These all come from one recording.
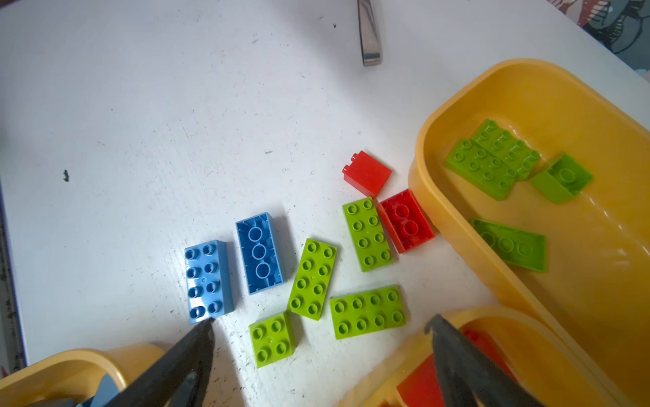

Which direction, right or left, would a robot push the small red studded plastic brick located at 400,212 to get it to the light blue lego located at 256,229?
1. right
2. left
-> 2
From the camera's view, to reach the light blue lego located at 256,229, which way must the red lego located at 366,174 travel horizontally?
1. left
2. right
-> 1
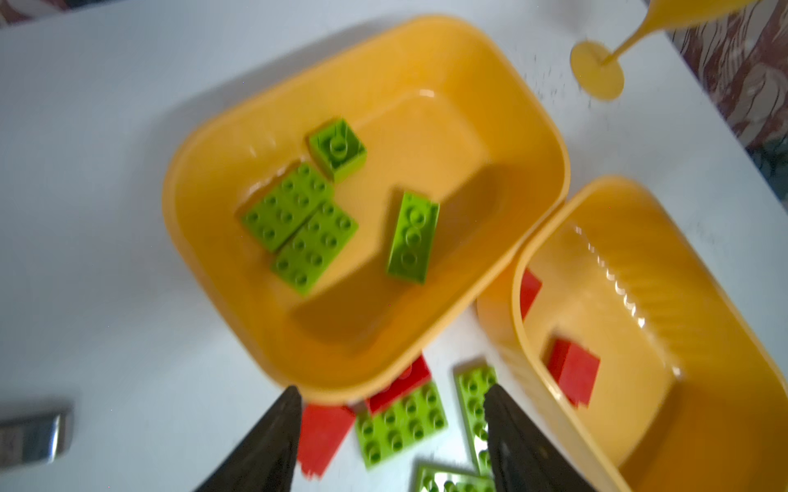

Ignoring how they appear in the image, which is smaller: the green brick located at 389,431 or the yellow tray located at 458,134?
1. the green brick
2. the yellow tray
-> 1
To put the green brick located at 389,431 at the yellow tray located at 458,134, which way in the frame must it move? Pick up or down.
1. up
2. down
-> 1
